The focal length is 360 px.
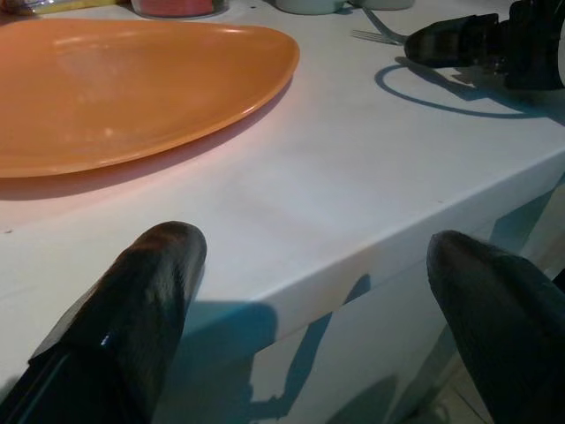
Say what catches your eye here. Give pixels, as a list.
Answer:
- plate [132, 87]

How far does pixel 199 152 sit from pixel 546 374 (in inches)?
6.24

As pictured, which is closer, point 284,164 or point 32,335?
point 32,335

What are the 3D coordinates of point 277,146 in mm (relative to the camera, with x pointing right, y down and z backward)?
(-3, -33, -185)

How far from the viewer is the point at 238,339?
4.72 inches

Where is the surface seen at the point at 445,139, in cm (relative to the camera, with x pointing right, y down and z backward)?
(8.8, -3.9, -19.3)

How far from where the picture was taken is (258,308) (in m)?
0.117

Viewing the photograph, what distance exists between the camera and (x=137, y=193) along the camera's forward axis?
155 mm

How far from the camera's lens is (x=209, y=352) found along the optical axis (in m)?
0.115

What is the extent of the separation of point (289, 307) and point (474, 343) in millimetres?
64

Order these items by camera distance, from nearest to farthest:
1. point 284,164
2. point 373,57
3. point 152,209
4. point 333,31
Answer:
point 152,209 → point 284,164 → point 373,57 → point 333,31

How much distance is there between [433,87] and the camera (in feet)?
0.803

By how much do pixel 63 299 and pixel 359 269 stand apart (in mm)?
104

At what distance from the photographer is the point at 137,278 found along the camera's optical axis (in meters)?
0.068

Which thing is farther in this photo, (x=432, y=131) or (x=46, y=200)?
(x=432, y=131)

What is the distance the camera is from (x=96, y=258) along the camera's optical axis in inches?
5.04

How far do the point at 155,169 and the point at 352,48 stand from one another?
0.217m

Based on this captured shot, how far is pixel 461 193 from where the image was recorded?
158 mm
